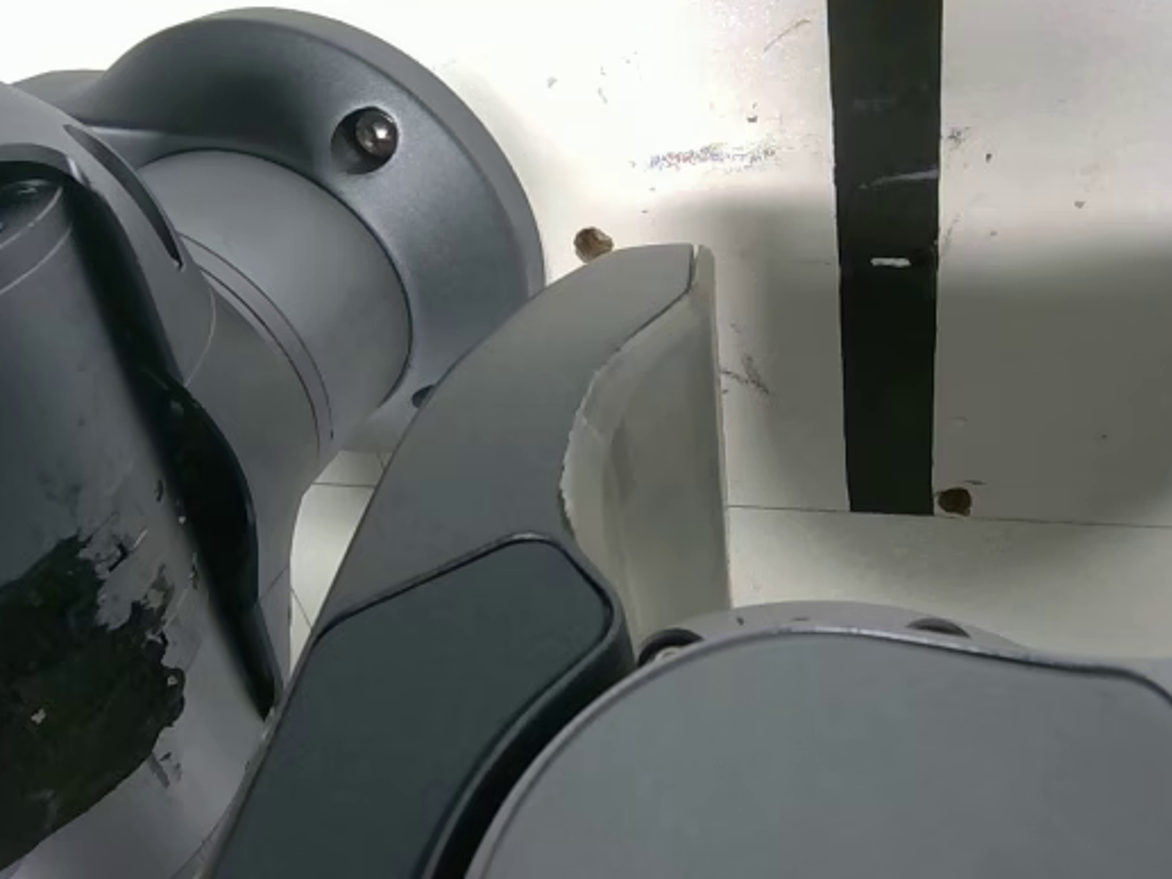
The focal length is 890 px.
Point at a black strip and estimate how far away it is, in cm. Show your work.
Pixel: (885, 152)
Edge pixels: (833, 156), (940, 158)
Span in the image = sqrt((940 - 833)^2 + (158 - 156)^2) = 107 px
Physical span: about 2.0 cm
Depth = focal length * physical span / span in the image = 890 * 2.0 / 107 = 16.6 cm
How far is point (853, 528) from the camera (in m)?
0.22
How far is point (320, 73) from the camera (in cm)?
16.6
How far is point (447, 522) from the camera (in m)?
0.08
